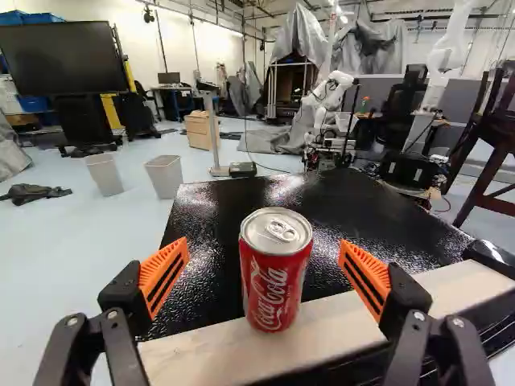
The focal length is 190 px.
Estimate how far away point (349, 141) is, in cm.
215.8
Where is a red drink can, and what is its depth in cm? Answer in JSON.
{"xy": [275, 281], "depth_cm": 13.8}
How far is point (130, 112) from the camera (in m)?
3.743
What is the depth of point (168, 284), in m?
0.145
